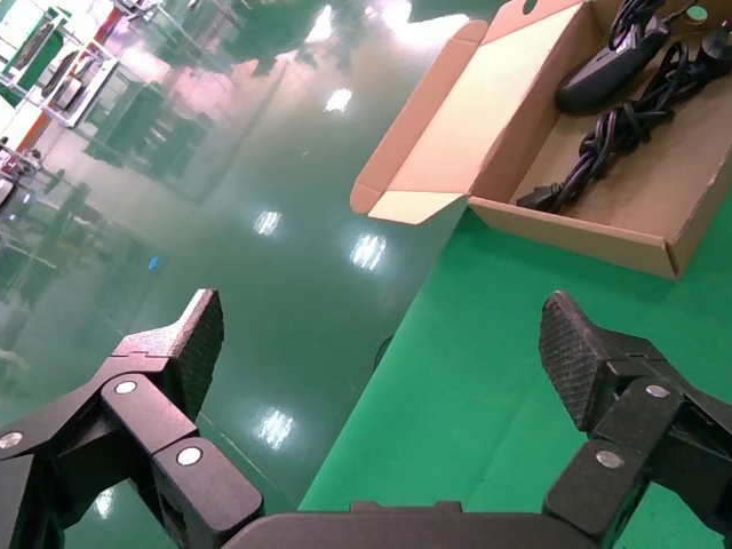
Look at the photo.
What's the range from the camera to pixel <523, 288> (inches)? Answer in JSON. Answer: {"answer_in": 17.7}
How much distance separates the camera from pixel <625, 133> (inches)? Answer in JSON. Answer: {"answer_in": 17.3}
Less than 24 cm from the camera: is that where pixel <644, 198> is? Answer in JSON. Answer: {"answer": false}
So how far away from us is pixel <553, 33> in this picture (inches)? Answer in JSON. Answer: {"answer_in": 20.2}
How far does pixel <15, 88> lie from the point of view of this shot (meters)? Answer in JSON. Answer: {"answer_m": 4.446}
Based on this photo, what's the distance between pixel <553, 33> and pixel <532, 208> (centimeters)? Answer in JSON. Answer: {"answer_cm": 19.2}
